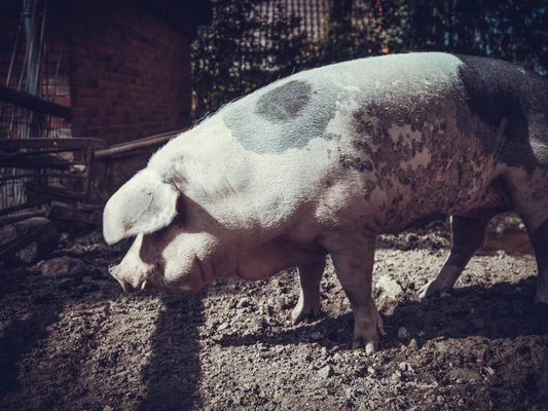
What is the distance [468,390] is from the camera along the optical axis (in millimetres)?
2452

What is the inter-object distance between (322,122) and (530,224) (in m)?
1.63

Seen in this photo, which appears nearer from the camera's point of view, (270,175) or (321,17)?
(270,175)

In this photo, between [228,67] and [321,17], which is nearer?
[228,67]

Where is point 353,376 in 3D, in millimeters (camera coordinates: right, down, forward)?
(423, 915, 2625)

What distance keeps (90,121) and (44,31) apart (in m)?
1.12

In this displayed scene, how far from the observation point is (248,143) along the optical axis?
104 inches

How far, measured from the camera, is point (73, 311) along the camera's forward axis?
3567 millimetres

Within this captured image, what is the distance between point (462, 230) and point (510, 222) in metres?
2.81

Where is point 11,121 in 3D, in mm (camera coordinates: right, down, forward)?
(-2727, -872, 5200)

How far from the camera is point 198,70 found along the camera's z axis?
11192 millimetres

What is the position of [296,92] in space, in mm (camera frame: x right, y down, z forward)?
(127, -629, 2752)

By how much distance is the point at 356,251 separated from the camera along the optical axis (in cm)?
272

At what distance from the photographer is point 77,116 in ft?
19.2

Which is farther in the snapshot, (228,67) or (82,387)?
(228,67)

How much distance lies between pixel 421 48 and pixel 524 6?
6.17 ft

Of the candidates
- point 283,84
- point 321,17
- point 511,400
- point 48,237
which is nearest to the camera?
point 511,400

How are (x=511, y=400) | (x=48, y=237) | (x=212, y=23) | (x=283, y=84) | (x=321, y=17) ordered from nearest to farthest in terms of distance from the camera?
1. (x=511, y=400)
2. (x=283, y=84)
3. (x=48, y=237)
4. (x=212, y=23)
5. (x=321, y=17)

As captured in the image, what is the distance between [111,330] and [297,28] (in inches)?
376

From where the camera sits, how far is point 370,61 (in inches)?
116

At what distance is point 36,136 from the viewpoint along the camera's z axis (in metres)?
5.62

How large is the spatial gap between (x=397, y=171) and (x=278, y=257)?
2.77ft

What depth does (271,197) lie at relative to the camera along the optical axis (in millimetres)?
2550
